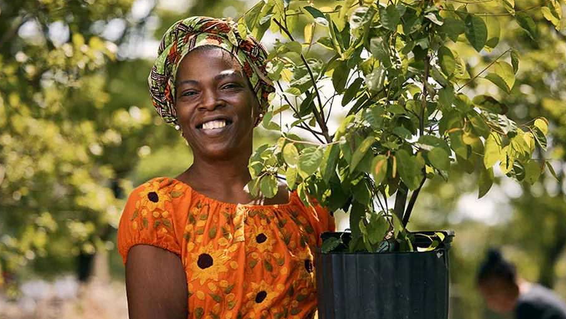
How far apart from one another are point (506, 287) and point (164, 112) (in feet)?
13.3

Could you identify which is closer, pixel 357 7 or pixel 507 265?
pixel 357 7

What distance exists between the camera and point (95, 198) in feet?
19.9

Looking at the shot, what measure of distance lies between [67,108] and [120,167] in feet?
9.87

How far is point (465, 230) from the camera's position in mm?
24869

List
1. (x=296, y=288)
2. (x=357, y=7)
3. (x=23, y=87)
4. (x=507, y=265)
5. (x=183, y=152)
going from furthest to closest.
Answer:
(x=183, y=152) → (x=507, y=265) → (x=23, y=87) → (x=296, y=288) → (x=357, y=7)

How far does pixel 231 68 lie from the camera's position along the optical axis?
7.38ft

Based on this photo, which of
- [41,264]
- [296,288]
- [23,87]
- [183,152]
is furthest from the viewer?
[41,264]

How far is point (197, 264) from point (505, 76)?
85 centimetres

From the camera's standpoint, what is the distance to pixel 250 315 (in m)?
2.17

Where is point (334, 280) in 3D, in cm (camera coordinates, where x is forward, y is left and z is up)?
(199, -12, -27)

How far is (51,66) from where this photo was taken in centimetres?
442

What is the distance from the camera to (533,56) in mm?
5163

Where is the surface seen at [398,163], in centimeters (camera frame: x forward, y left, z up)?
(181, -24, -1)

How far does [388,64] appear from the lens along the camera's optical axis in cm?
188

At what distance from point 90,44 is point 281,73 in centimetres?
254

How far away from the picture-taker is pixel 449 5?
1.91 m

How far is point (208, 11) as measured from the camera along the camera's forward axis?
30.8ft

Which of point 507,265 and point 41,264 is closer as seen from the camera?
point 507,265

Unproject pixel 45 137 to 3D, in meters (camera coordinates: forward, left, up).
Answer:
(6.15, 1.63, 0.15)

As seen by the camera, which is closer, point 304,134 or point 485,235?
point 304,134

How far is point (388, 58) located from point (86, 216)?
5118 millimetres

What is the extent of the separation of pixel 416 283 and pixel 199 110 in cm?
71
